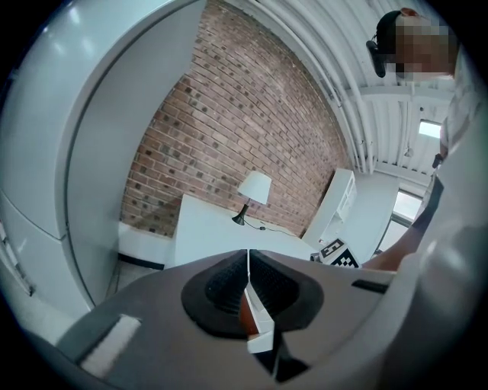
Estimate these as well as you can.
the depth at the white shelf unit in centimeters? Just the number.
144.1

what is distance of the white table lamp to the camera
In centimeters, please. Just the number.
70.1

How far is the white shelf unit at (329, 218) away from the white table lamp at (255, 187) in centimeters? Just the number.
143.2

